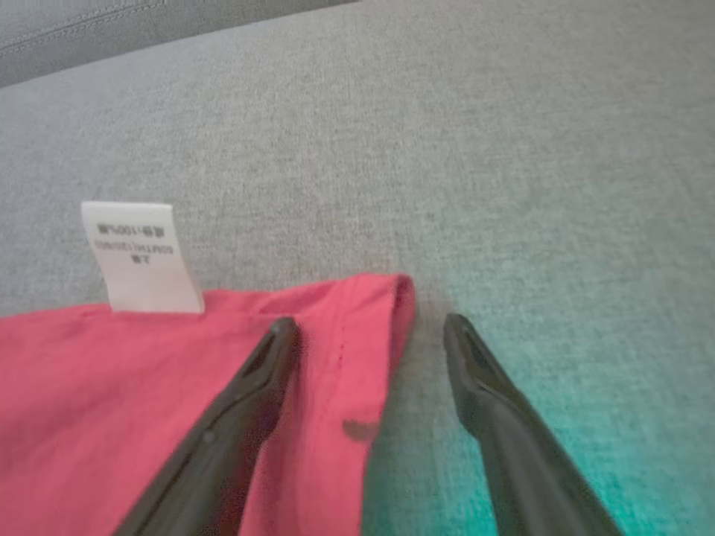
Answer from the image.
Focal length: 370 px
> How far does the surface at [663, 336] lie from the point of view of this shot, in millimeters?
Roughly 92 millimeters.
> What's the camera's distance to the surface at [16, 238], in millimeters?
140 millimeters.
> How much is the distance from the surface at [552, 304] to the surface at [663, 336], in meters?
About 0.029 meters apart.
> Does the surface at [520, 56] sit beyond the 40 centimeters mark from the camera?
No.
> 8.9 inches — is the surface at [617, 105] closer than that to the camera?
Yes.
